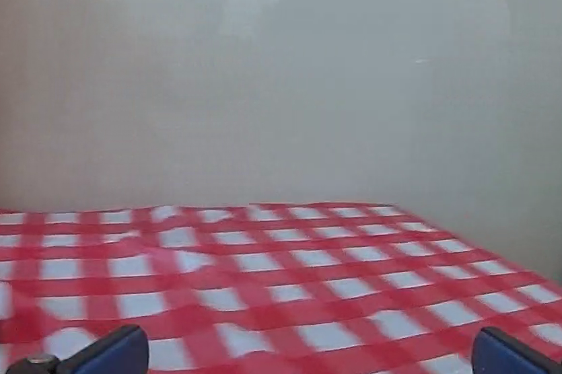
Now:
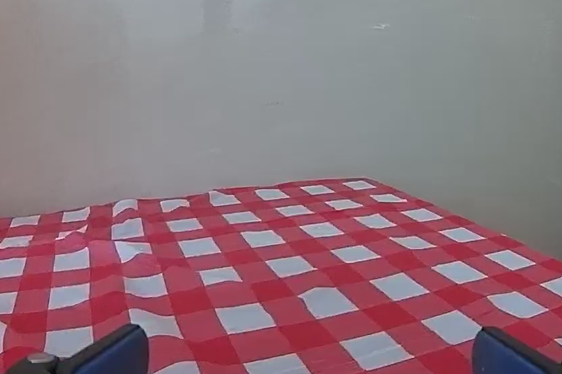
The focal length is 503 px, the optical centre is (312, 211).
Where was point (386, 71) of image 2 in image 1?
[417, 104]
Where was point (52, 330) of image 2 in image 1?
hidden
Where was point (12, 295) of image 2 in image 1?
[72, 299]
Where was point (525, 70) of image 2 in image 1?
[537, 113]
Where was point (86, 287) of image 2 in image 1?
[157, 296]
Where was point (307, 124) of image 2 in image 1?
[341, 147]
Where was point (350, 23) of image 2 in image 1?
[390, 55]
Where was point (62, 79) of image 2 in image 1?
[112, 77]
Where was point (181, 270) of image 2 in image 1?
[251, 285]
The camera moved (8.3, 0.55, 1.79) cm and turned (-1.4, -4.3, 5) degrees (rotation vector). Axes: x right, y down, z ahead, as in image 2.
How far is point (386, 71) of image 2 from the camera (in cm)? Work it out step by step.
In image 1: (417, 104)
Lens distortion: small
Without the rotation = (417, 104) rotated by (1.4, 4.3, -5) degrees = (447, 78)
Shift in x = 447 - 386 = 61 px
Pixels from centre = 447 - 312 = 135 px
Depth = (focal length * move right - pixels from centre * move ahead) / shift = (503 * 8.3 - 135 * 1.79) / 61 = (4174.9 - 241.65) / 61 = 3933.25 / 61 = 64.5 cm
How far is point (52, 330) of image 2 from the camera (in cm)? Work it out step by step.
In image 1: hidden, so can't triangulate
Depth by eye ~ 27.3 cm
